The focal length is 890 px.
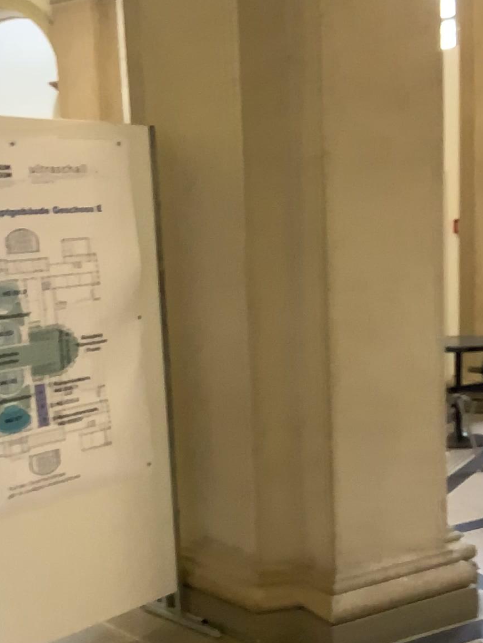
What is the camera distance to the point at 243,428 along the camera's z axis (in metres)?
3.33

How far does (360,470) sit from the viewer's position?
10.7ft

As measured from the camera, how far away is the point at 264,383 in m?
3.31

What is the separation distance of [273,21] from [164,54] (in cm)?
48

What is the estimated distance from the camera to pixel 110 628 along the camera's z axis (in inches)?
132

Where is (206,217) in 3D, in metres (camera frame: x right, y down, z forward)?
(-0.13, -0.39, 3.35)

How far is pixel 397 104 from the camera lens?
126 inches

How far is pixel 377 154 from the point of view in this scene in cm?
320

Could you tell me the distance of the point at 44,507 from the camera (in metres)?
3.02

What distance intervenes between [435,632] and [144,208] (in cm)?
192

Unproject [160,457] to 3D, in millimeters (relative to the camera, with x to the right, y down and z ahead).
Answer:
(-317, 537, 3481)

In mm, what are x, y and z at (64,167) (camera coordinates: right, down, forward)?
(-595, -520, 3032)

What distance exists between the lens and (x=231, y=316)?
129 inches

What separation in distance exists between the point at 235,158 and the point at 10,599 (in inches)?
67.2

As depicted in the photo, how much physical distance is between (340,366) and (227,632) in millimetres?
1103

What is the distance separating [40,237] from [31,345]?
0.36 m

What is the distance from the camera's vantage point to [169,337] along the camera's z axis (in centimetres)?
357
